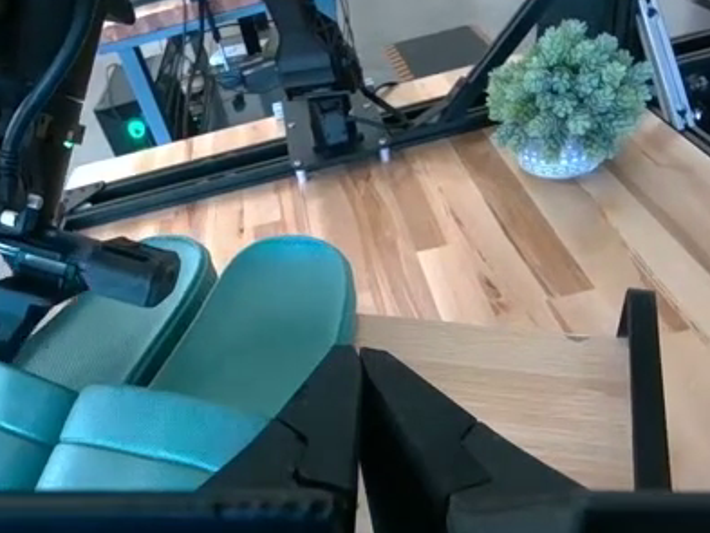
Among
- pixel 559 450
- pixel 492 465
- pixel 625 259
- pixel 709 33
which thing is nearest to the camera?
pixel 492 465

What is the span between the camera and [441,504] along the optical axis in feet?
0.204

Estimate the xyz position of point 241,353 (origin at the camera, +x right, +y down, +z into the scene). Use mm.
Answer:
(-55, 42, 279)

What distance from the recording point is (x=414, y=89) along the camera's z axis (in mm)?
816

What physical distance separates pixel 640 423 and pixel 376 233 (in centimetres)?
42.5

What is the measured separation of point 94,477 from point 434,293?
376mm

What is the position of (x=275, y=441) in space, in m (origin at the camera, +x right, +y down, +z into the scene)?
(-0.009, 0.020, 0.068)

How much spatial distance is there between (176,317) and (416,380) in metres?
0.243

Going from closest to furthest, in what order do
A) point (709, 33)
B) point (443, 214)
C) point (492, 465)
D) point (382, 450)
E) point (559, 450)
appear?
point (492, 465) → point (382, 450) → point (559, 450) → point (443, 214) → point (709, 33)

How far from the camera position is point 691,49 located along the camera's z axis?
745mm

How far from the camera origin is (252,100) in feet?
8.105

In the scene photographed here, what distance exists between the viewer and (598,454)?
23.5 cm

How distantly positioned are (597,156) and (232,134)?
50.0 cm

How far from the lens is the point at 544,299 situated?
1.666 feet

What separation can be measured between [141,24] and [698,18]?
2.494m

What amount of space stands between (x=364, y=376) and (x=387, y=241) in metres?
0.517

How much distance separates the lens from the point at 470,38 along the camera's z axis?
304.3 centimetres

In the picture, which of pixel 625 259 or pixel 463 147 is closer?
pixel 625 259

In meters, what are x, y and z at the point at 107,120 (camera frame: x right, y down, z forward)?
(-0.888, -0.525, 2.042)

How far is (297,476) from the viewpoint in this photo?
0.060 m

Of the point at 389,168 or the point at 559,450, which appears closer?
the point at 559,450

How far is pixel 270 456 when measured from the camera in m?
0.064

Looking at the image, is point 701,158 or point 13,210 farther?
point 701,158
